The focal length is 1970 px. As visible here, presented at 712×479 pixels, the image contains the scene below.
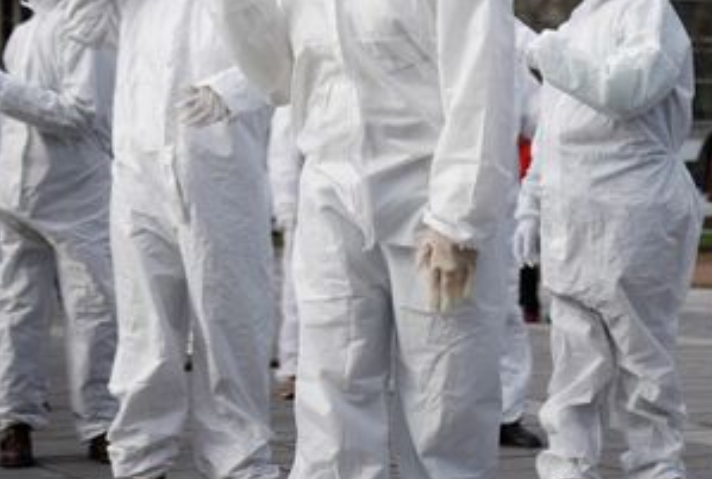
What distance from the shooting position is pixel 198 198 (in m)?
7.06

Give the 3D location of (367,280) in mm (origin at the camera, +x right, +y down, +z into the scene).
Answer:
(32, 107, 5214)

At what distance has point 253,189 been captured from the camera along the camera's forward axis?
7244mm

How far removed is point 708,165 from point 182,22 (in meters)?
8.75

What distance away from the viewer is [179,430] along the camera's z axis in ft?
23.2

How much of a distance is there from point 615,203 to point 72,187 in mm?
2476

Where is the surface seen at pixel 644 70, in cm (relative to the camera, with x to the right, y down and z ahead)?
(105, -62, 717)

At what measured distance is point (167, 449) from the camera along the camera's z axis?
7026mm

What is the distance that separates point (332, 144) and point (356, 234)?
257 mm

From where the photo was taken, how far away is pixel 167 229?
7.17 metres

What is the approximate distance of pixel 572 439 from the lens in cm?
733

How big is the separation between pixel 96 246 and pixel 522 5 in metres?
34.4

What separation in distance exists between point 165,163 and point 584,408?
1.83 metres

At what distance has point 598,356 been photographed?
7552 millimetres

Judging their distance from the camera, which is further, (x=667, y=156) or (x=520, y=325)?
(x=520, y=325)

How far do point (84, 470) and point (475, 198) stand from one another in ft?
12.9

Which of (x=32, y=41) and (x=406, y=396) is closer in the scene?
(x=406, y=396)

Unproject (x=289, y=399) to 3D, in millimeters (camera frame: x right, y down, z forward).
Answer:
(-392, 939, 11619)

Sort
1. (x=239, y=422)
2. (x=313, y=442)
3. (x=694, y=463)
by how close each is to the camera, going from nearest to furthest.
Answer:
1. (x=313, y=442)
2. (x=239, y=422)
3. (x=694, y=463)

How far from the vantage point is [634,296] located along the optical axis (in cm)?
749

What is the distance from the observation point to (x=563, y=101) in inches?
305

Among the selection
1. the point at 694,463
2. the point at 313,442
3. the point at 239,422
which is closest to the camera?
the point at 313,442
